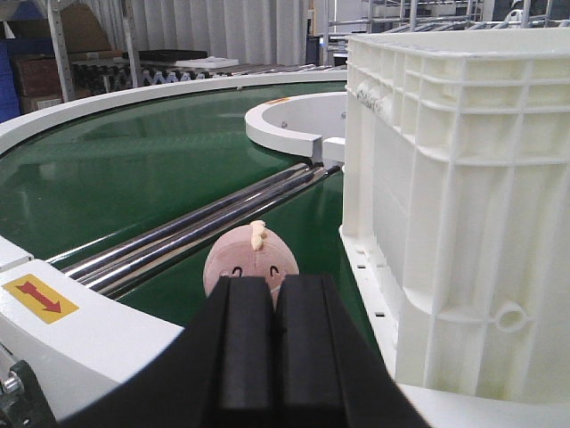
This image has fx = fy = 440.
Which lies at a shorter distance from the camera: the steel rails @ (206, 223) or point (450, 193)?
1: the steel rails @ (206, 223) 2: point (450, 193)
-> 2
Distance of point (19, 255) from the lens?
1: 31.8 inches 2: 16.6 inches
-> 2
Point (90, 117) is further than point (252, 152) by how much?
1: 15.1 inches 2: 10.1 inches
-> 2
